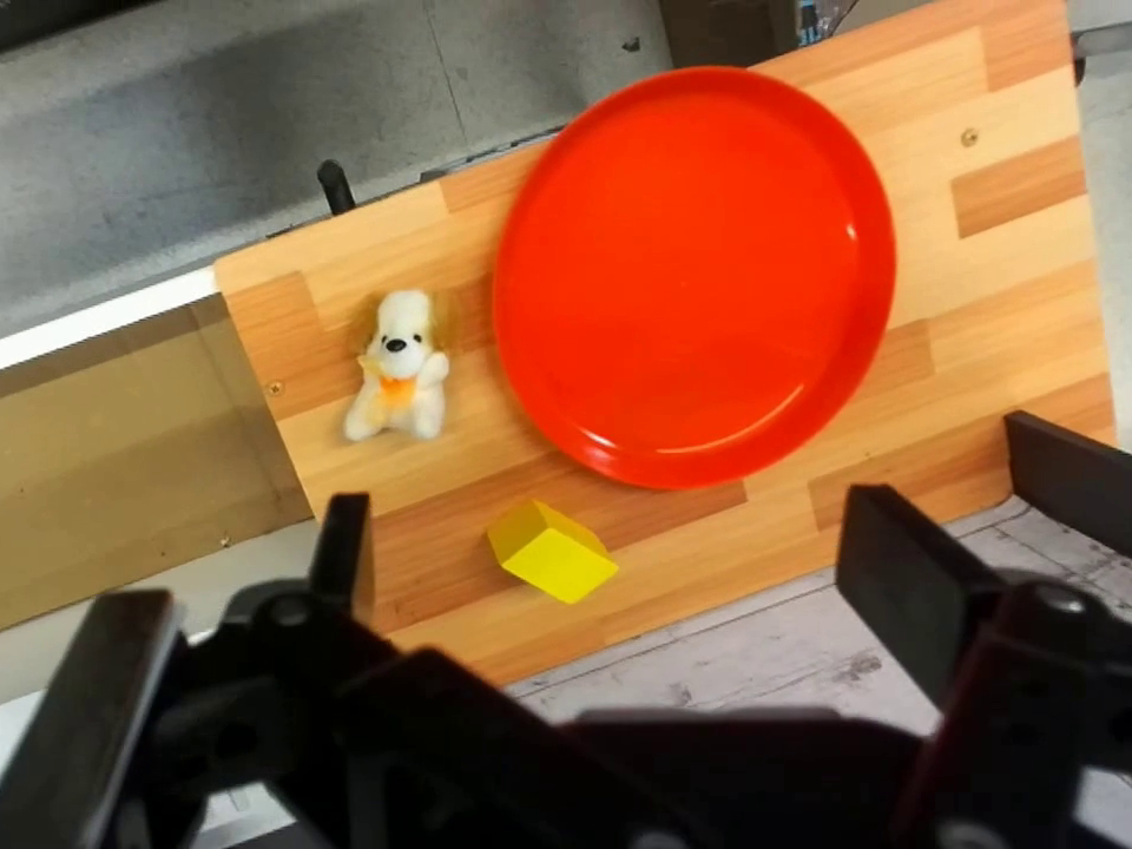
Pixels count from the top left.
Operator: For a 0.27 m opening, is the round orange-red plate narrow enough? Write 1 for yes and 0 for no.
Robot: 1
Operator: What's the distance between the wooden counter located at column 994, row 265 and the round orange-red plate located at column 692, row 276, in meters?
Robot: 0.141 m.
Operator: Tell me how far into the scene the orange bow sits, measured from the camera. Answer in meters.
Robot: 0.368 m.
